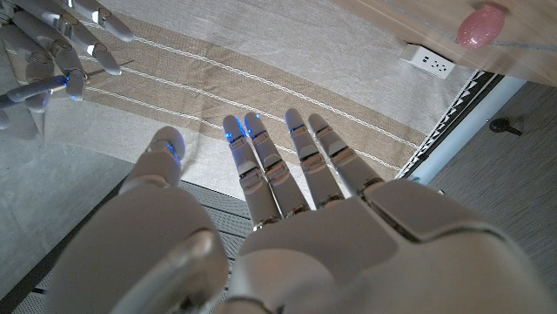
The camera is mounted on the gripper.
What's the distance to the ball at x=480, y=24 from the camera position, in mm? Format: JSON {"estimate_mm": 241}
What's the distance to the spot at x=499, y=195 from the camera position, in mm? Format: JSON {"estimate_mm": 1249}
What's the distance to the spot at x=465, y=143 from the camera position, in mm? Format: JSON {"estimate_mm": 1473}
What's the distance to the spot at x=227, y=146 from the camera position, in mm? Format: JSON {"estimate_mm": 851}
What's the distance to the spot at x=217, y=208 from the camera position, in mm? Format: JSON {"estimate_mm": 1833}
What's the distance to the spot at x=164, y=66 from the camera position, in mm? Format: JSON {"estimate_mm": 706}
